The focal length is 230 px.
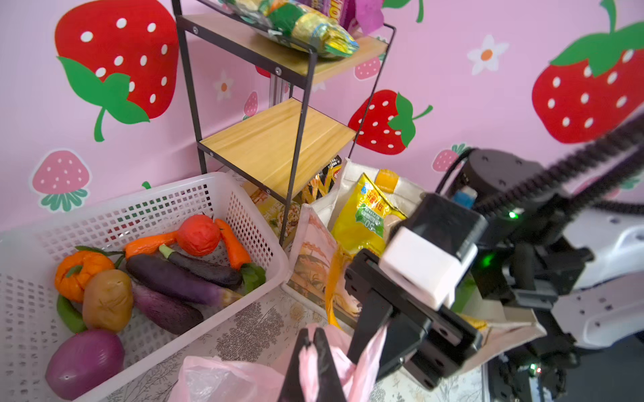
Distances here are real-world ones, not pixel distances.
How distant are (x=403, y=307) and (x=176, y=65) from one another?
1.705ft

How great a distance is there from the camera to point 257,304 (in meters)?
0.422

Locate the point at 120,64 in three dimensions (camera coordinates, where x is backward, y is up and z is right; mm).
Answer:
(-346, 212, -295)

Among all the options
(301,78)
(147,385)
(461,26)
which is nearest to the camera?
(301,78)

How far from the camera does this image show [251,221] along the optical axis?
42.5cm

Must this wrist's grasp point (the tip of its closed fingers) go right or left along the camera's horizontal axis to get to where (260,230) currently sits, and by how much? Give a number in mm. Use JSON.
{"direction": "left", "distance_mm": 94}

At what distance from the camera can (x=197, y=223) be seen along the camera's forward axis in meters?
0.408

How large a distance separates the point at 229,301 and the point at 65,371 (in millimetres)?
193

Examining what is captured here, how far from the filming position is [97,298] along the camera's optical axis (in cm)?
31.0

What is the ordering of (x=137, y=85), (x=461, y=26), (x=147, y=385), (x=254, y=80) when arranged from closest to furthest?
(x=147, y=385) → (x=137, y=85) → (x=461, y=26) → (x=254, y=80)

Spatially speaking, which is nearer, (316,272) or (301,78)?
(301,78)

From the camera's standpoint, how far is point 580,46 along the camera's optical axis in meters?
0.389

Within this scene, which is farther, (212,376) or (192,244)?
(192,244)

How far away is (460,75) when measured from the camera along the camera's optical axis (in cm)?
48.5

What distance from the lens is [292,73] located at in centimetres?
24.1

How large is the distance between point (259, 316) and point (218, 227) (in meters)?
0.186

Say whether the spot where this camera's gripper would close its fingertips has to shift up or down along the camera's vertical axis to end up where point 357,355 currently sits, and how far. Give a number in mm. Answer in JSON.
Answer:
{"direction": "down", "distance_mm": 41}

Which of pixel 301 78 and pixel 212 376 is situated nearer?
pixel 212 376

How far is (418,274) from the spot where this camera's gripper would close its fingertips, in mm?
57

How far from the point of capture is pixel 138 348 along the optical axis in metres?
0.340

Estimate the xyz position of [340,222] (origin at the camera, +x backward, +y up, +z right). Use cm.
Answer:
(-39.7, -1.9, 4.9)

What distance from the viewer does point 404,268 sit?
0.357 ft

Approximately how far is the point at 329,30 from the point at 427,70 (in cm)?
39.4

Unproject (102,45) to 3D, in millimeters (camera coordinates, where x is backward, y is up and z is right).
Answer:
(-319, 221, -297)

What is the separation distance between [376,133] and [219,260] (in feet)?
1.685

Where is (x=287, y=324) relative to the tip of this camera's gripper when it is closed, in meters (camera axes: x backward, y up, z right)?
(-0.317, -0.142, -0.044)

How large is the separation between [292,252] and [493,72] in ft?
1.724
